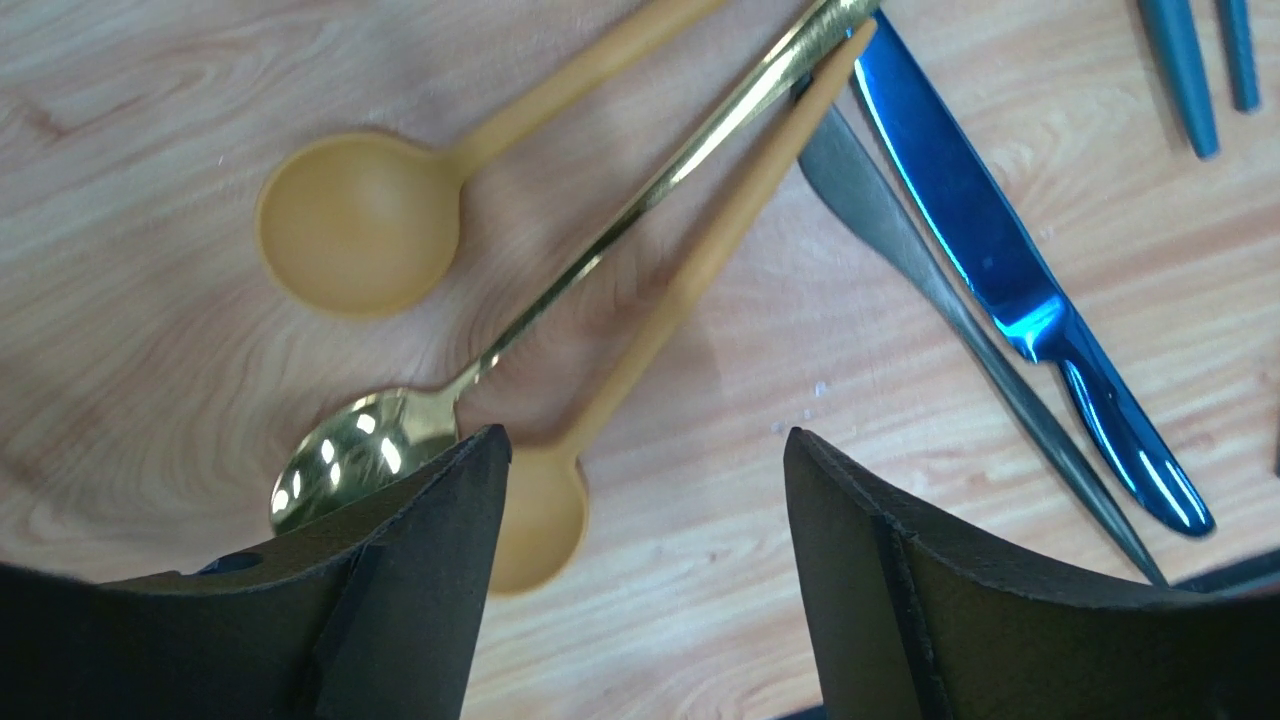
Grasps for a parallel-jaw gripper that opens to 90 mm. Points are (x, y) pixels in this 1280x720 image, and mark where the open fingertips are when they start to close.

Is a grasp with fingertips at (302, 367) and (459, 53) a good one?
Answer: No

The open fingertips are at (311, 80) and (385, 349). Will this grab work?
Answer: Yes

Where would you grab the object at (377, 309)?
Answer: [[304, 21], [431, 385]]

